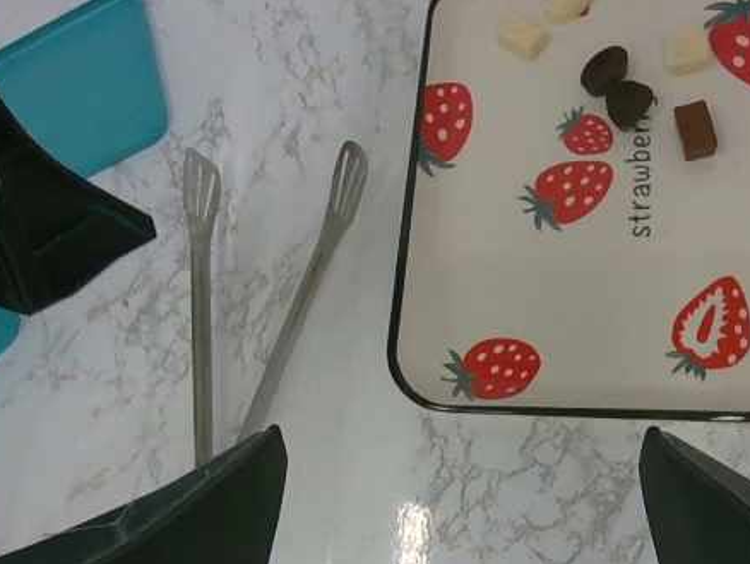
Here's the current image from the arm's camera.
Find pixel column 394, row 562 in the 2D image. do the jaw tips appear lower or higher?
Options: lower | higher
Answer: higher
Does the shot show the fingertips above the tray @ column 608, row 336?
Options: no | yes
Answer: no
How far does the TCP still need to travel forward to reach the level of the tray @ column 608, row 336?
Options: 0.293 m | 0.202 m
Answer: 0.202 m
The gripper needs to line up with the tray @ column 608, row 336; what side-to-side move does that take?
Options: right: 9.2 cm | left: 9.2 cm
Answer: right: 9.2 cm
